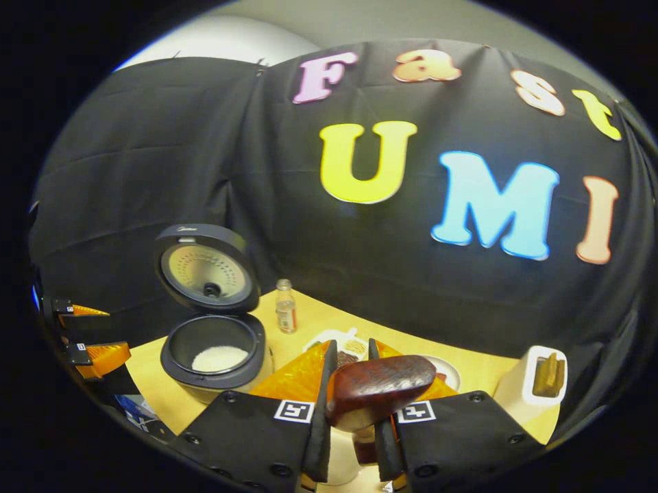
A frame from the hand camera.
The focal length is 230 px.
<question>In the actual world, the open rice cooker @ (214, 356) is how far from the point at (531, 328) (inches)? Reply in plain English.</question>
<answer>The real-world distance between the open rice cooker @ (214, 356) and the point at (531, 328) is approximately 36.4 inches.</answer>
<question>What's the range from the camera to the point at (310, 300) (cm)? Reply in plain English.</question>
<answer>The range from the camera to the point at (310, 300) is 89.2 centimetres.</answer>
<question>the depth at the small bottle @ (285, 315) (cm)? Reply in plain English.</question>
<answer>From where the picture was taken, the small bottle @ (285, 315) is about 62.3 centimetres away.</answer>
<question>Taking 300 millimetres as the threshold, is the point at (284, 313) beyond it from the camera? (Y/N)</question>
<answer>Y</answer>
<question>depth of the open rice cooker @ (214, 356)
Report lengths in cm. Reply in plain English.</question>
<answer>The distance from the camera to the open rice cooker @ (214, 356) is 43.9 centimetres.</answer>
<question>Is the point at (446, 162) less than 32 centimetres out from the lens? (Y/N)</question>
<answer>N</answer>
